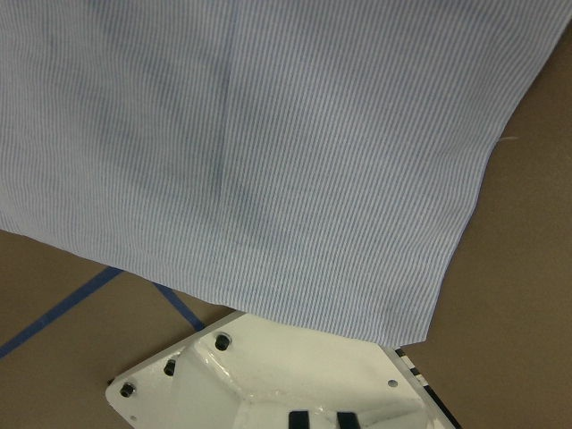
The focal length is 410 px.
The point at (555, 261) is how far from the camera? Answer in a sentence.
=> Measured from the camera, the point at (555, 261) is 242 millimeters away.
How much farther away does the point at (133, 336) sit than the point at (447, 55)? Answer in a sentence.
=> The depth gap between the point at (447, 55) and the farther point at (133, 336) is 135 millimeters.
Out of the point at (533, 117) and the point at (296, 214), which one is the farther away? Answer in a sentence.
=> For the point at (533, 117) versus the point at (296, 214), the deeper object is the point at (296, 214).
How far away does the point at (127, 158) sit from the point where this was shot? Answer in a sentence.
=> The point at (127, 158) has a depth from the camera of 263 millimeters.
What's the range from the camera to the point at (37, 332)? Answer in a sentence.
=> The depth at the point at (37, 332) is 371 millimeters.
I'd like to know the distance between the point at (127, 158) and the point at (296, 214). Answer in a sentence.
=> From the point at (127, 158) to the point at (296, 214) it is 113 millimeters.
